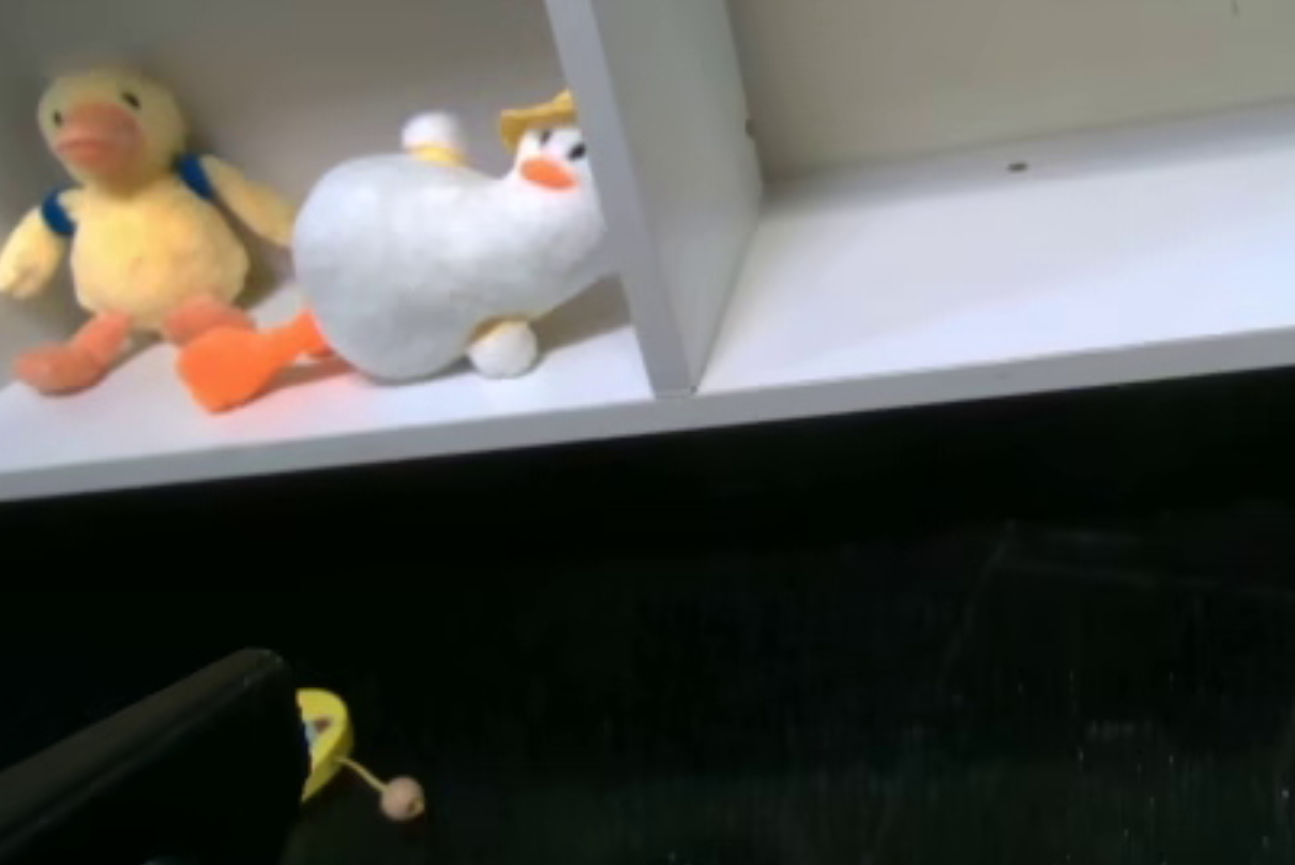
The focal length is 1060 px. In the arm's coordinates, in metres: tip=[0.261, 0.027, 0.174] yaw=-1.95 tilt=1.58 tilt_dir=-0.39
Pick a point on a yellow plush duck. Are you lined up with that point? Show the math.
Yellow plush duck: pixel (155, 265)
Where the gripper would land if lowered vertically: below the picture
Offset right in the picture: about -0.280 m
Offset up in the picture: about 0.316 m
Picture right, in the arm's axes = (cos(yaw), sin(yaw)) = (cos(-1.95), sin(-1.95)) = (-0.370, -0.929)
Picture up, in the arm's axes = (-sin(yaw), cos(yaw)) = (0.929, -0.370)
Move = offset right * picture right + offset up * picture up = -0.280 * (-0.370, -0.929) + 0.316 * (0.929, -0.370) = (0.397, 0.143) m
Target = tip + move = (0.261, 0.027) + (0.397, 0.143) = (0.658, 0.170) m
Distance to move = sqrt(0.397^2 + 0.143^2) = 0.422 m
Lined up (within 0.02 m)? 0.422 >= 0.02, so no
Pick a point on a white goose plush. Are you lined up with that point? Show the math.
White goose plush: pixel (448, 252)
Where the gripper would land if lowered vertically: below the picture
Offset right in the picture: about -0.125 m
Offset up in the picture: about 0.239 m
Picture right, in the arm's axes = (cos(yaw), sin(yaw)) = (cos(-1.95), sin(-1.95)) = (-0.370, -0.929)
Picture up, in the arm's axes = (-sin(yaw), cos(yaw)) = (0.929, -0.370)
Move = offset right * picture right + offset up * picture up = -0.125 * (-0.370, -0.929) + 0.239 * (0.929, -0.370) = (0.268, 0.028) m
Target = tip + move = (0.261, 0.027) + (0.268, 0.028) = (0.529, 0.055) m
Distance to move = sqrt(0.268^2 + 0.028^2) = 0.269 m
Lined up (within 0.02 m)? 0.269 >= 0.02, so no
